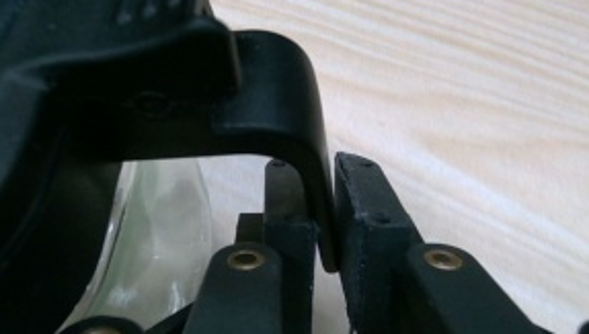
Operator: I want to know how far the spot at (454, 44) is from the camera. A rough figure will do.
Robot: 176 millimeters
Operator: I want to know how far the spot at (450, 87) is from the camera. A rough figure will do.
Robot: 165 millimeters
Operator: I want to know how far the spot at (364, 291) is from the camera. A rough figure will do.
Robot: 74 millimeters
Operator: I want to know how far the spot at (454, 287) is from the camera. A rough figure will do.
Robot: 64 millimeters
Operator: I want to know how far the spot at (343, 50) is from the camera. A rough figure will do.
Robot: 172 millimeters
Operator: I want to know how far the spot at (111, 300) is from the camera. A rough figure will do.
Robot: 97 millimeters
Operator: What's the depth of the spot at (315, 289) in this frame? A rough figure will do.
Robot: 116 millimeters
